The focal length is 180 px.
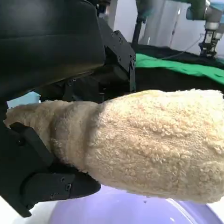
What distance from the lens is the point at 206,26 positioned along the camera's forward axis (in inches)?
39.88

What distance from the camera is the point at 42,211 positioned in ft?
0.712

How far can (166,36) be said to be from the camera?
165.7 centimetres

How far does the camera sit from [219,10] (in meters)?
0.962

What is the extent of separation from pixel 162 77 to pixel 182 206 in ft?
1.912

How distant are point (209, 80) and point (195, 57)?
14.33 inches

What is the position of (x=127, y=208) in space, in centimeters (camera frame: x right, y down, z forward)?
(1.9, 12.3, 23.2)

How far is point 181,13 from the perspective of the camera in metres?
1.561

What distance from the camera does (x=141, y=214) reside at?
0.746ft

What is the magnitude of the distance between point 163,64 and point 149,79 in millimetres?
86

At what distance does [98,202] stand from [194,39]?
5.615ft

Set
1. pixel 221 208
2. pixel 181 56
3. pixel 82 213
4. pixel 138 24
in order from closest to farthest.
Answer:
1. pixel 82 213
2. pixel 221 208
3. pixel 138 24
4. pixel 181 56

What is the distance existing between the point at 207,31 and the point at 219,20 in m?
0.075

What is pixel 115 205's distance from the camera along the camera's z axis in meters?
0.233

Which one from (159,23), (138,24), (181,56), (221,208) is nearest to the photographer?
(221,208)

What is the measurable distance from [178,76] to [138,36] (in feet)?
0.732

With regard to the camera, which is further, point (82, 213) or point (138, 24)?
point (138, 24)

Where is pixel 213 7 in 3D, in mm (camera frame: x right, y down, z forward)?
(531, -552, 965)

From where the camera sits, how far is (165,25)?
1624 mm

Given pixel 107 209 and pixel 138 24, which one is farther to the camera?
pixel 138 24

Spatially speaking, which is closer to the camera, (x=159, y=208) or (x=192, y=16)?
(x=159, y=208)

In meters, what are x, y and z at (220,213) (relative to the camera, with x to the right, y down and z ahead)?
(0.148, 0.139, 0.250)

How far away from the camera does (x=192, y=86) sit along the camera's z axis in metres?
0.726
